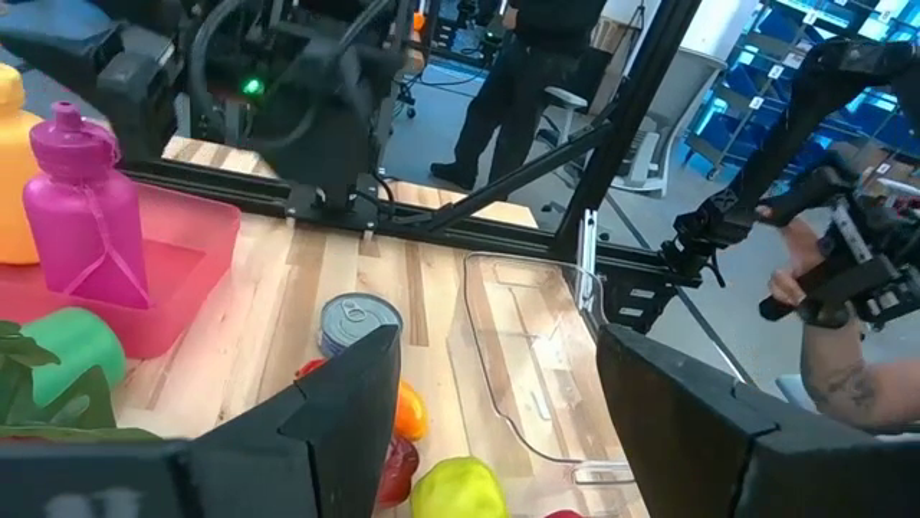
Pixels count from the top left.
[request] In a 1x2 grid whose cells are indexed by decreasing x, which cell contains the bottle at 81,194, column 1 or column 0? Return JSON.
[reply] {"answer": "column 1"}
[request] In the camera image, if the gripper moves a little to the left, is it moving away from or toward the bottle at 81,194? Return JSON.
[reply] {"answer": "toward"}
